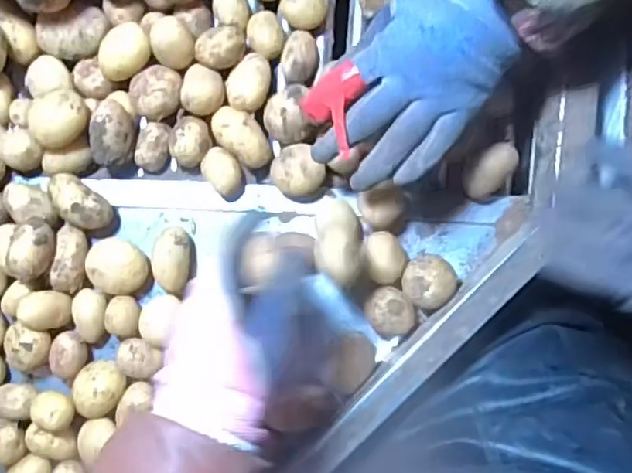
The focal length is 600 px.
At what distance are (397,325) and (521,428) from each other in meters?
0.116

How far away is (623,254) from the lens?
430 millimetres

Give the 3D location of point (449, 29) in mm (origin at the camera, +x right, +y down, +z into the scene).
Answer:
(87, -137, 433)

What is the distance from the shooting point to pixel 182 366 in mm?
359

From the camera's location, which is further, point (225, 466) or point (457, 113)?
point (457, 113)

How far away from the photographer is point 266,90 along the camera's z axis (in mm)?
531

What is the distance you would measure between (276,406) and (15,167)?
1.058 feet

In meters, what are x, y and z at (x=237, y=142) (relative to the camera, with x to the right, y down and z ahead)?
(-0.069, -0.080, 0.516)

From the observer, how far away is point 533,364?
1.499 ft

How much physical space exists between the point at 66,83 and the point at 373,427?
0.395 metres

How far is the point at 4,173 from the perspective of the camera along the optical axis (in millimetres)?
530

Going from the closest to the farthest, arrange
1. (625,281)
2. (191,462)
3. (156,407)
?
(191,462) → (156,407) → (625,281)

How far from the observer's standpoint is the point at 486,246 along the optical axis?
1.726 feet

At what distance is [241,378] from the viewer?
346 mm

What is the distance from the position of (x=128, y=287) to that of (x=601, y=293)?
0.364 meters

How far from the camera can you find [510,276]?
1.541ft

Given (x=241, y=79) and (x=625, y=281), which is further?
(x=241, y=79)

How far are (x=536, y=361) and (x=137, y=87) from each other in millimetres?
390

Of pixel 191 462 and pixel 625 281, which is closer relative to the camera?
pixel 191 462

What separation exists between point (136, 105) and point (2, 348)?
25.8cm

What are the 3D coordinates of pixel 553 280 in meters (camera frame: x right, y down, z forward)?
(0.167, 0.033, 0.457)

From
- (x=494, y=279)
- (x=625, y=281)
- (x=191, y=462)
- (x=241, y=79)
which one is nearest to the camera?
(x=191, y=462)

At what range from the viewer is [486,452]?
0.428 m
